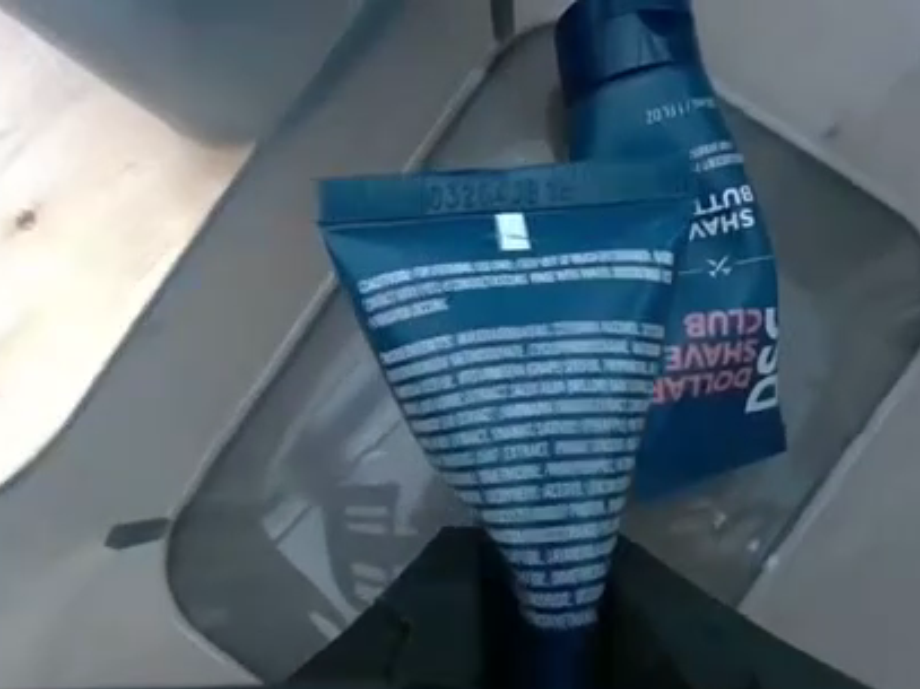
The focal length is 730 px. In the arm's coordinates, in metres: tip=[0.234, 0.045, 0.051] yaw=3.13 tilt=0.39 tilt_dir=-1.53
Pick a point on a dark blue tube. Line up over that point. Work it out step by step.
Dark blue tube: at (511, 339)
Going straight down, the gripper lands at: (527, 543)
Gap right in the picture ≈ -0.004 m
Gap up in the picture ≈ 0.026 m
Picture right, in the arm's axes = (cos(yaw), sin(yaw)) = (cos(3.13), sin(3.13)) = (-1.000, 0.012)
Picture up, in the arm's axes = (-sin(yaw), cos(yaw)) = (-0.012, -1.000)
Move = gap right × picture right + gap up × picture up = -0.004 × (-1.000, 0.012) + 0.026 × (-0.012, -1.000) = (0.004, -0.026) m
New position = tip + move = (0.234, 0.045) + (0.004, -0.026) = (0.238, 0.019) m
Length of the move = √(0.004² + (-0.026)²) = 0.026 m
Lined up before the move (within 0.02 m)? 0.026 ≥ 0.02, so no
